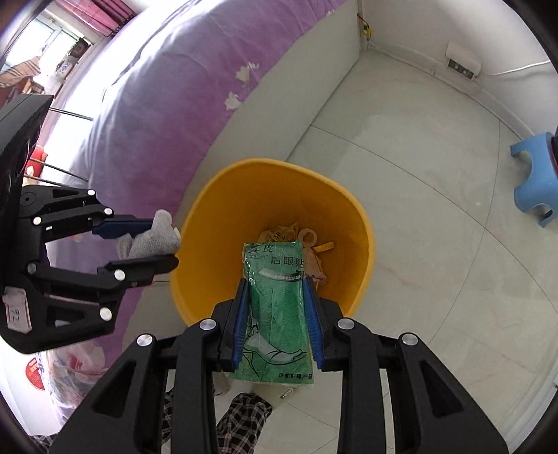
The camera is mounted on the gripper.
From this vantage point, how far off is the surface at (254, 367)? About 9.2 centimetres.
Camera distance of the surface at (125, 330)? The surface at (125, 330) sits about 29.5 centimetres away.
Say the depth of the surface at (212, 275). Maybe 31.5 centimetres.
I need to know: is the surface at (257, 277) nearer the camera than the surface at (285, 198) is? Yes
I need to know if the surface at (267, 58) is closer than 50 centimetres to the camera. Yes
how far is it the surface at (267, 58) to the surface at (326, 66) Approximately 35.6 centimetres.
